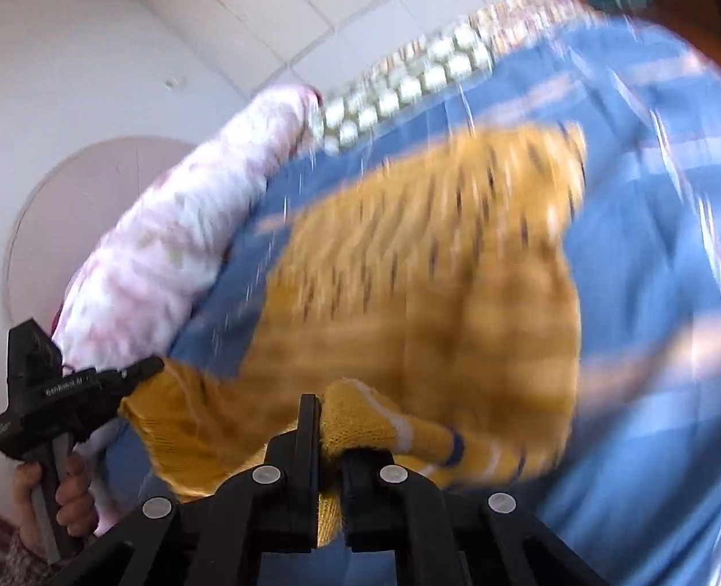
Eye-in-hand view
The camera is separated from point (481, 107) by forty-seven centimetres.
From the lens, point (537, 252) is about twenty-five centimetres away.
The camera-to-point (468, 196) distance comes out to thirty-two centimetres.
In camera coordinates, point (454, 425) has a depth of twenty-one centimetres.
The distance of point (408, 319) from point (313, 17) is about two hundred fourteen centimetres.
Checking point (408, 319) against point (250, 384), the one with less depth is point (408, 319).
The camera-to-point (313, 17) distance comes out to one hundred sixty centimetres.
